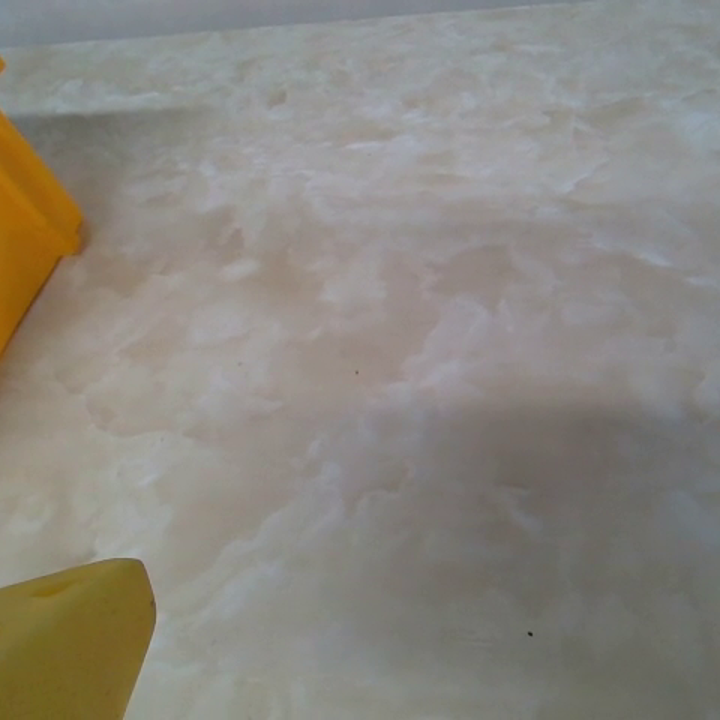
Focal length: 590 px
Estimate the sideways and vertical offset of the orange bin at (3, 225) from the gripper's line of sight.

Move 178 millimeters to the left and 20 millimeters up.

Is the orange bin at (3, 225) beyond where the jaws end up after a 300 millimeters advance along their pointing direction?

No

